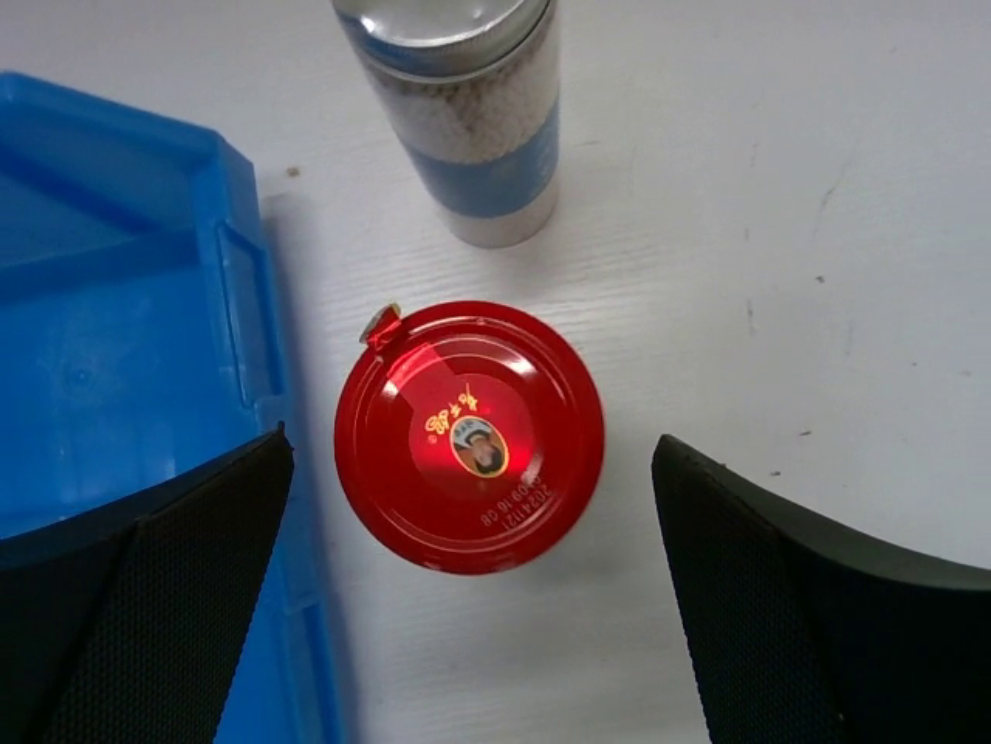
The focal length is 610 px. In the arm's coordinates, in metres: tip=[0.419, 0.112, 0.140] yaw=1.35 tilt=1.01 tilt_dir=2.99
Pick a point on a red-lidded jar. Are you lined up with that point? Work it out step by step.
Red-lidded jar: at (469, 430)
Going straight down, the gripper lands at: (470, 448)
Error right in the picture ≈ 0.000 m
Error up in the picture ≈ 0.004 m
Picture right, in the arm's axes = (cos(yaw), sin(yaw)) = (cos(1.35), sin(1.35)) = (0.219, 0.976)
Picture up, in the arm's axes = (-sin(yaw), cos(yaw)) = (-0.976, 0.219)
Move = error right × picture right + error up × picture up = 0.000 × (0.219, 0.976) + 0.004 × (-0.976, 0.219) = (-0.004, 0.001) m
Goal = tip + move = (0.419, 0.112) + (-0.004, 0.001) = (0.415, 0.113) m
Length of the move = √((-0.004)² + 0.001²) = 0.004 m
Lined up (within 0.02 m)? 0.004 < 0.02, so yes
